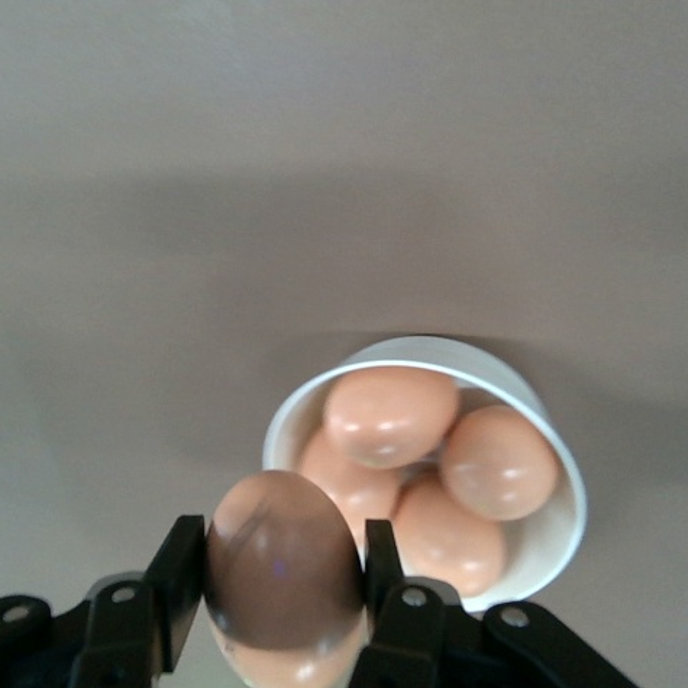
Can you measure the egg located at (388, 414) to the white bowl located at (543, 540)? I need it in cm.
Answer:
Straight line: 8.2 cm.
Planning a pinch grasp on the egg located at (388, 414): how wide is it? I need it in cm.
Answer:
Close to 4.9 cm.
